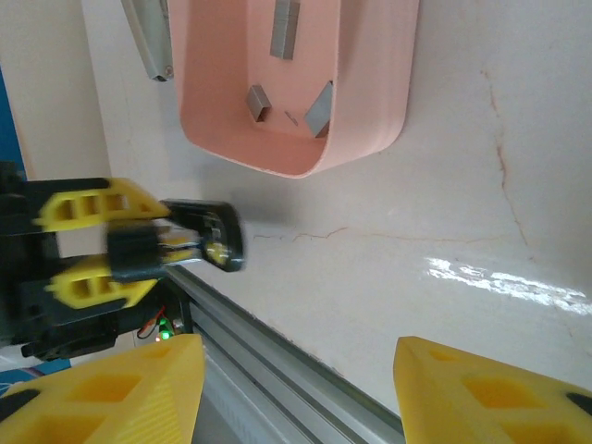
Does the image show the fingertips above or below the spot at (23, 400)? Above
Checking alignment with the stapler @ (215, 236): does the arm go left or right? Left
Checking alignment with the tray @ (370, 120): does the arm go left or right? Right
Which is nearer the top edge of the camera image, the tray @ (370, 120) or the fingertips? The tray @ (370, 120)
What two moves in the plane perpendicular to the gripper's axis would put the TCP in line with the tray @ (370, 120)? 2.3 cm right and 4.8 cm up
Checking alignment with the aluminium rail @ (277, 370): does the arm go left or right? Left
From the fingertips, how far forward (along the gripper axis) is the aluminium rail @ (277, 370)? 12.2 cm
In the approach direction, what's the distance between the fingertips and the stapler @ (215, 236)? 9.3 cm
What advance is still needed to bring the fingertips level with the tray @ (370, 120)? 5.3 cm
